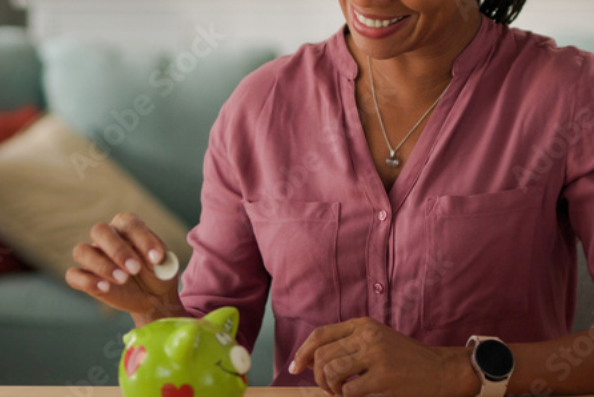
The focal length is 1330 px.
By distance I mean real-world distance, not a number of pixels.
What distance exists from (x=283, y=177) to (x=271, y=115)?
0.08 m

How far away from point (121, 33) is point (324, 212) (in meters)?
2.98

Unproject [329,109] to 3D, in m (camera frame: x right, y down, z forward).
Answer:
(0.03, -0.09, 1.41)

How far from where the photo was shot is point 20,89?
3.16 meters

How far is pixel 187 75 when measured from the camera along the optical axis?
3.08 meters

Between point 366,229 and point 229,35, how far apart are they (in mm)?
2939

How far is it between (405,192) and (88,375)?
1.45m

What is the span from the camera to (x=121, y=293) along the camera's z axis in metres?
1.24

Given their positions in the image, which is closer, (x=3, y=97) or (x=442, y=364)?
(x=442, y=364)

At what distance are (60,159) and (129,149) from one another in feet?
0.69

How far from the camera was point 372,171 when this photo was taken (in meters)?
1.37

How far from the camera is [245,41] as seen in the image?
4.22m

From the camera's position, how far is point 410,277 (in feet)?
4.46

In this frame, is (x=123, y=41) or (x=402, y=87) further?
(x=123, y=41)

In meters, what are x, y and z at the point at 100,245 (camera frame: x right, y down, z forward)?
(-0.17, 0.04, 1.21)

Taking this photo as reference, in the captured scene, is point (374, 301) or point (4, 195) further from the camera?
point (4, 195)

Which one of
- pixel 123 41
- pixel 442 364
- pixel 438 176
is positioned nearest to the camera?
pixel 442 364

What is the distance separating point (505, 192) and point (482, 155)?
47 mm

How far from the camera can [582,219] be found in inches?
52.9

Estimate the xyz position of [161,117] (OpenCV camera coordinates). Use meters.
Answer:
(-0.30, -0.18, 3.05)

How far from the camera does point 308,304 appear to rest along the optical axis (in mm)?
1395

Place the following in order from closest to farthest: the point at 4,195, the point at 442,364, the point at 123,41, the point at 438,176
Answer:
the point at 442,364, the point at 438,176, the point at 4,195, the point at 123,41

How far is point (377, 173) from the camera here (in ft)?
4.50
